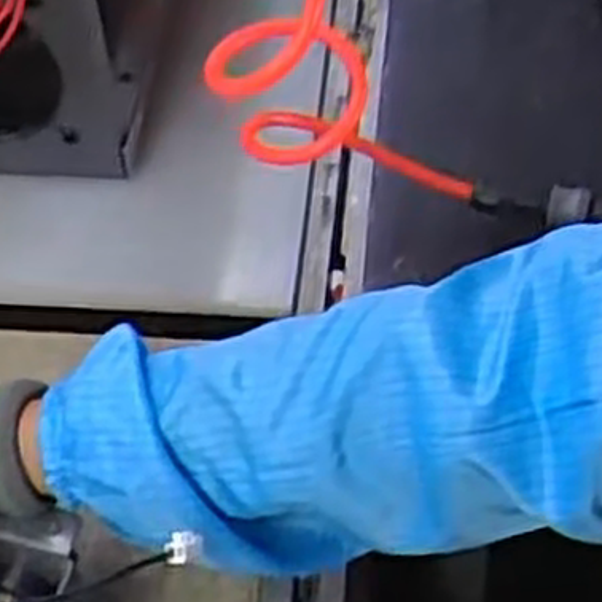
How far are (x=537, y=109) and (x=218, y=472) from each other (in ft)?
1.163

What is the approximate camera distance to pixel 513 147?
0.703 metres

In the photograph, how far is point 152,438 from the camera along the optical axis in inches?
18.56

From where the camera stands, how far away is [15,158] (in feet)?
2.435

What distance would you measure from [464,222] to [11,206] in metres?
0.281

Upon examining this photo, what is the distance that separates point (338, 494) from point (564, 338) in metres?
0.109

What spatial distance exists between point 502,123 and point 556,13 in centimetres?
11.8

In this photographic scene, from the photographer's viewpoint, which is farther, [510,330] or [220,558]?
[220,558]

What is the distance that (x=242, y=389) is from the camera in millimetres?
467

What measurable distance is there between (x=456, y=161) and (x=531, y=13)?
0.158m

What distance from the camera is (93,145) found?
0.729 metres

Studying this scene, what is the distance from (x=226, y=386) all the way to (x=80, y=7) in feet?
0.930

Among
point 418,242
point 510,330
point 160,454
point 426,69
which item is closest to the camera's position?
point 510,330

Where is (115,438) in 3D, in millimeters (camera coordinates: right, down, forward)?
(-72, 53, 473)

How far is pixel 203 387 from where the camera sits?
472mm

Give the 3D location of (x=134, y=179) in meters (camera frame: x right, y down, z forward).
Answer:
(-0.104, -0.076, 0.753)

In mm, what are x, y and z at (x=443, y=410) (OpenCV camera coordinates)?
(49, 38, 427)

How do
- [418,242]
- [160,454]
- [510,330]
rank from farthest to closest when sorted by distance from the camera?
[418,242] > [160,454] > [510,330]

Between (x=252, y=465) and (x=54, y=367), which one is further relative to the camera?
(x=54, y=367)

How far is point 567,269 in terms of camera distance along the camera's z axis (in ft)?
1.368

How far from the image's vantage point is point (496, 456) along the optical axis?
425 mm

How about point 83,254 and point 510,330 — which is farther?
point 83,254

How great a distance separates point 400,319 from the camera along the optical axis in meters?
0.444
